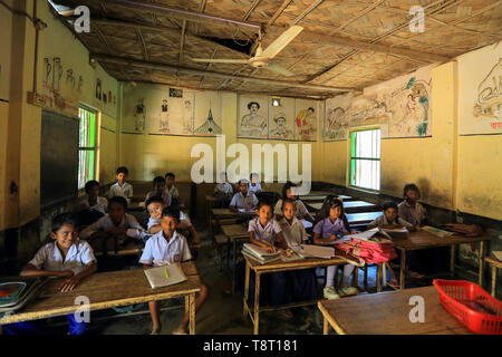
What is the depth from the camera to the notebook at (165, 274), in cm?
183.7
